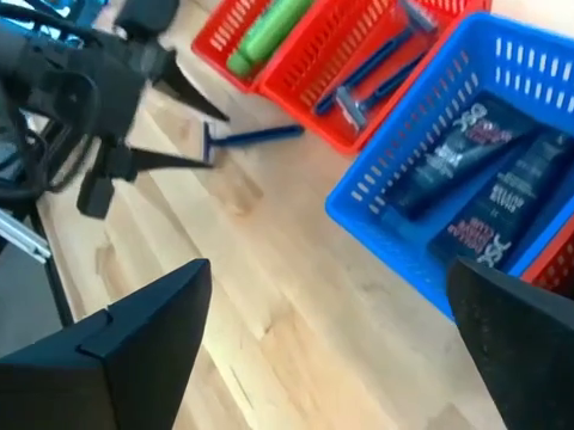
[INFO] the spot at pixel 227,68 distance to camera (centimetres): 35.5
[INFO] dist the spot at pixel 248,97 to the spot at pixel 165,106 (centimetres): 12.9
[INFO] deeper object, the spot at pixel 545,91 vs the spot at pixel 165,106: spot at pixel 165,106
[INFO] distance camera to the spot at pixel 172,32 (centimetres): 51.7
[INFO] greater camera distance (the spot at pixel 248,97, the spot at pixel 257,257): spot at pixel 248,97
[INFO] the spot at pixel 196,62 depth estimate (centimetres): 46.6
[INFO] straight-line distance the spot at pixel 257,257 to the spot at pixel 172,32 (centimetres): 35.4
